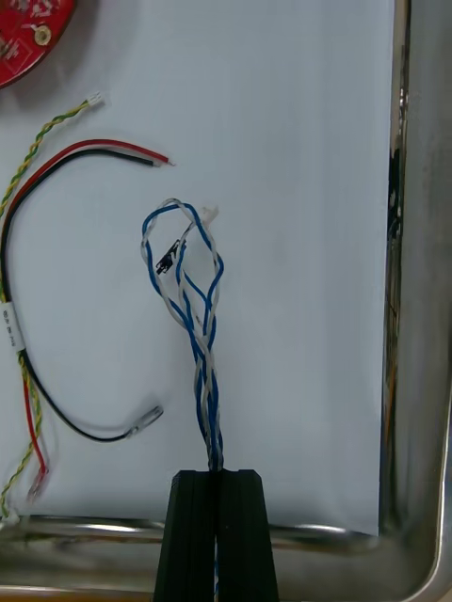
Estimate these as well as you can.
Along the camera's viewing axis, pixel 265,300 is 155 millimetres out.
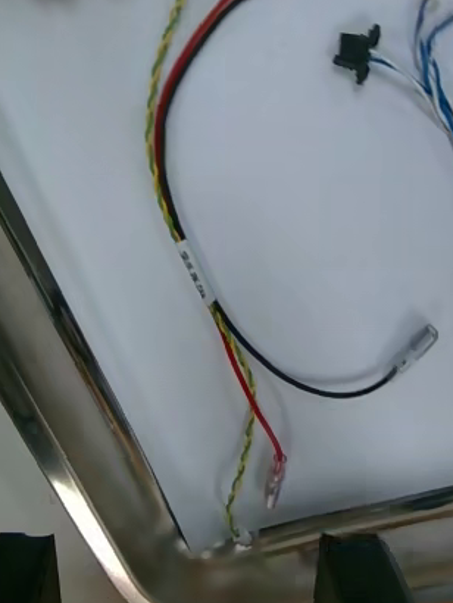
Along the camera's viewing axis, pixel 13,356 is 181 millimetres out.
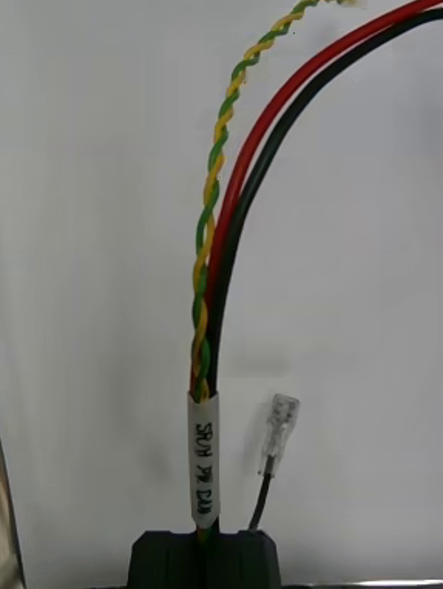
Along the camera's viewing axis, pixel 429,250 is 163 millimetres out.
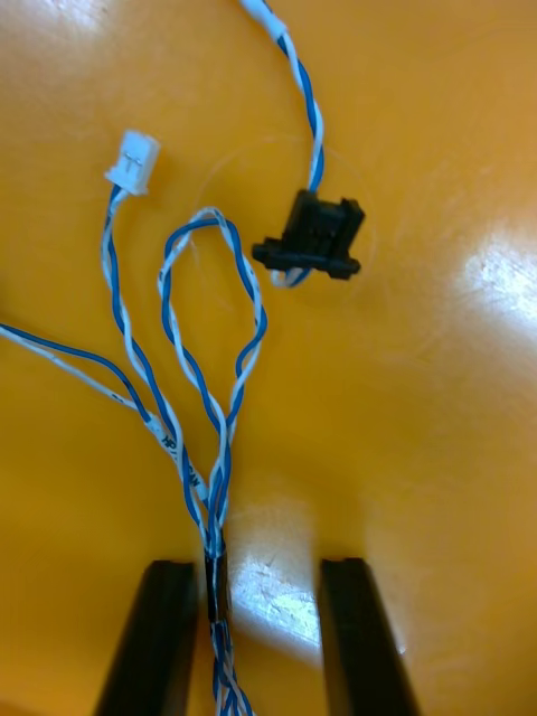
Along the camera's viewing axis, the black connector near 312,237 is 58 millimetres out.
